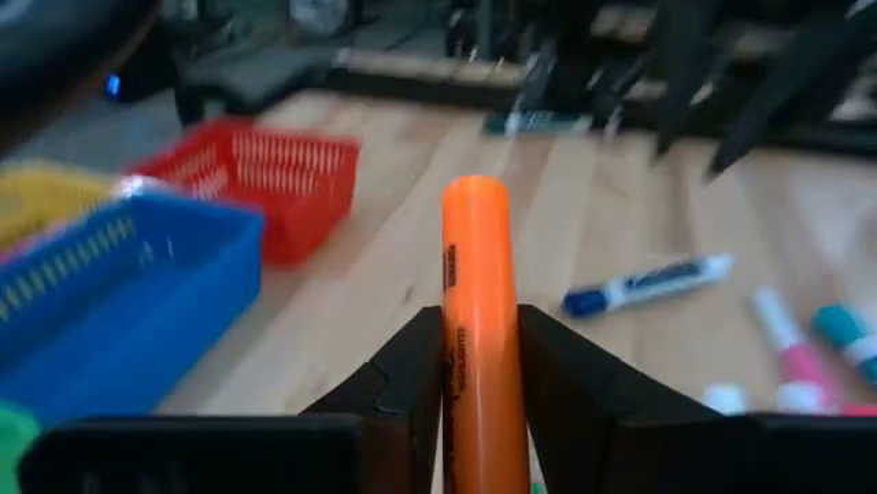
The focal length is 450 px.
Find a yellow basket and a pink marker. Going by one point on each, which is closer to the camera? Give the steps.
Yellow basket: at (50, 192), depth ~ 32.9 cm
Pink marker: at (802, 368), depth ~ 23.9 cm
Compare the depths: 23.9 < 32.9
Answer: pink marker
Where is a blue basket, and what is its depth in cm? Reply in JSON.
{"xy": [124, 295], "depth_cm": 29.7}
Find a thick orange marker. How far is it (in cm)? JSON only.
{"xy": [485, 426], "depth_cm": 8.6}
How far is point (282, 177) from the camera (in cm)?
39.6
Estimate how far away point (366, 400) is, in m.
0.062
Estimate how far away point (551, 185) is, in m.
0.411
